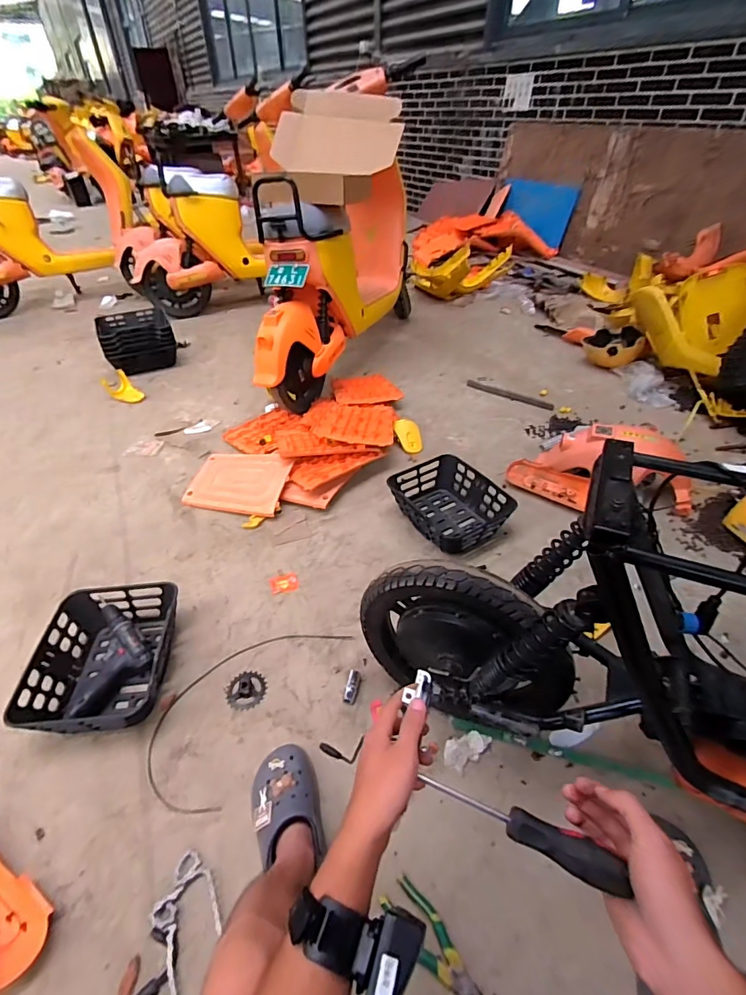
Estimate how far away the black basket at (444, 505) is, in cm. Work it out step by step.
Edges: (405, 469), (494, 537)
Real span: about 33.7 cm
Span in pixels = sqrt((494 - 405)^2 + (537 - 469)^2) = 112 px
Focal length: about 450 px
Distance = focal length * real span / span in pixels = 450 * 33.7 / 112 = 135.4 cm
